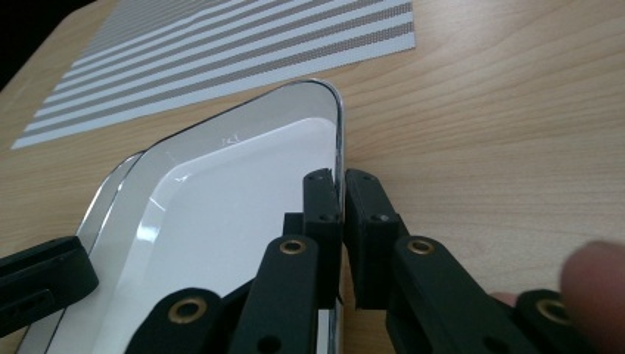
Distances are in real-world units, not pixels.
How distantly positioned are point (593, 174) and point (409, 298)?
110 mm

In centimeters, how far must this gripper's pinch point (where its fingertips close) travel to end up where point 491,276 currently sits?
6.5

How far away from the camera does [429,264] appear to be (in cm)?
6.4

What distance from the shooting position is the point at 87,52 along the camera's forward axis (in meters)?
0.442

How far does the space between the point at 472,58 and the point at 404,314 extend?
156 millimetres

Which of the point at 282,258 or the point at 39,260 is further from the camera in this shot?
the point at 39,260

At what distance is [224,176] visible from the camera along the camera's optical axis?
0.186 m

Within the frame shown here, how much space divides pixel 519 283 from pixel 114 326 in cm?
18.9

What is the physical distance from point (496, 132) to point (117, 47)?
0.443 m

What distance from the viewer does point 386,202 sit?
8.3 centimetres

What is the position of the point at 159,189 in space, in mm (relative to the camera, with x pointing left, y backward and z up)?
(96, -202, -8)

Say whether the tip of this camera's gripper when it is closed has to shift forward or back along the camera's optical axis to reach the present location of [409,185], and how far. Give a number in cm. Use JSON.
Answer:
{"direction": "forward", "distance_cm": 3.7}

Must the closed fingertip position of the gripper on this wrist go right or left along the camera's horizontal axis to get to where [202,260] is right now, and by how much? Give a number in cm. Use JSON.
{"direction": "left", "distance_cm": 6.5}

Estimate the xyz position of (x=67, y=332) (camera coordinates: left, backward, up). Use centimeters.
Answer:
(12.7, -16.4, -8.1)

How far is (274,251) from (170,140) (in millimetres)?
157

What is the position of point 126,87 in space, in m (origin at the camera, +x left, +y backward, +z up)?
(0.192, -0.330, 0.092)

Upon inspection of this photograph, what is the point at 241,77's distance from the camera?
0.831ft

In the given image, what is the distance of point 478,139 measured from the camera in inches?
5.81

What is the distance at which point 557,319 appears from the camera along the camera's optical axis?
5.2 centimetres

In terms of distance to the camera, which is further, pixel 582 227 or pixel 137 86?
pixel 137 86

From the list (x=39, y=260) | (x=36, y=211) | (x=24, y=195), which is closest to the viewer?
(x=39, y=260)

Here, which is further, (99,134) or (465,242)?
(99,134)

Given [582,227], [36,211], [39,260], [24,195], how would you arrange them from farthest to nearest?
1. [24,195]
2. [36,211]
3. [39,260]
4. [582,227]

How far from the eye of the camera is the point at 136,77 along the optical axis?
13.16 inches

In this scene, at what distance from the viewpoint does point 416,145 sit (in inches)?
6.24

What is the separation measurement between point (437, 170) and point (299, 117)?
0.242ft

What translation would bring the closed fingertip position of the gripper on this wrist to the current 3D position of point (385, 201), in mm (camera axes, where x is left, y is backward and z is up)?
(-10, 28, 0)
